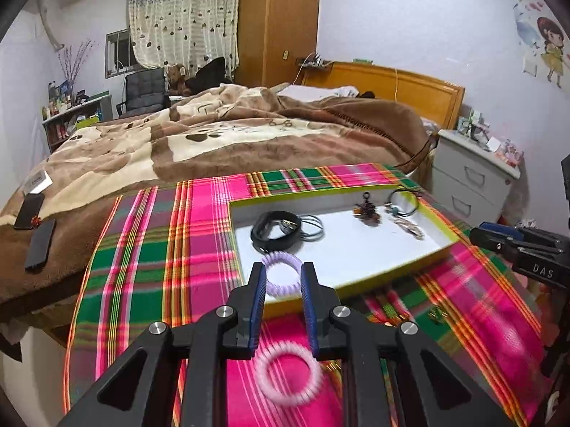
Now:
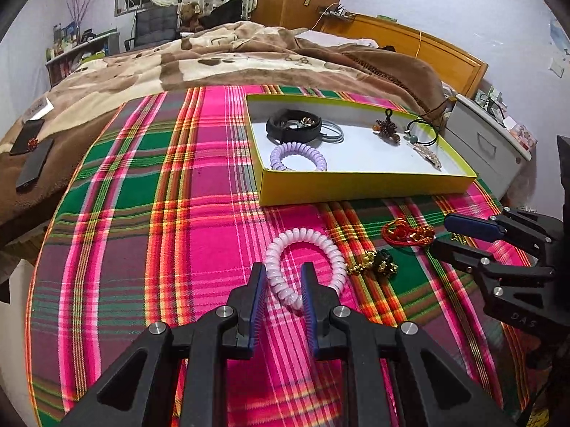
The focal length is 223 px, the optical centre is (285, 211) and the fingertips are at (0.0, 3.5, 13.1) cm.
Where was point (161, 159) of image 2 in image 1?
[161, 274]
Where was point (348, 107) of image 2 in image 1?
[328, 195]
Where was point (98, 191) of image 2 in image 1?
[111, 305]
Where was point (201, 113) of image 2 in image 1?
[191, 217]
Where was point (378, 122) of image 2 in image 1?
[358, 205]
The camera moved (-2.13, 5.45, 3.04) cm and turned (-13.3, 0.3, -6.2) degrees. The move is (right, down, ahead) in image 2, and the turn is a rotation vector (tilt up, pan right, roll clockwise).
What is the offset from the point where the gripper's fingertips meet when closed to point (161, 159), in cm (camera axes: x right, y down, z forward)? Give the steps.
Match in image 1: (161, 274)
Lens distortion: too large to triangulate
Estimated depth ≈ 18.6 cm
Right of the camera ≈ -11.9 cm
Down from the camera ≈ -4.9 cm
Offset = (right, down, depth) − fingertips = (-11.9, -4.9, 18.6) − (0.0, 3.5, 13.1) = (-11.9, -8.4, 5.5) cm
Between the fingers? no
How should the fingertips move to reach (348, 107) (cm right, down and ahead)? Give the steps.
Match in image 1: (328, 195)
Lens distortion: too large to triangulate
Estimated depth ≈ 27.3 cm
Right of the camera ≈ 8.7 cm
Down from the camera ≈ -14.2 cm
Offset = (right, down, depth) − fingertips = (8.7, -14.2, 27.3) − (0.0, 3.5, 13.1) = (8.7, -17.7, 14.2) cm
Between the fingers? no
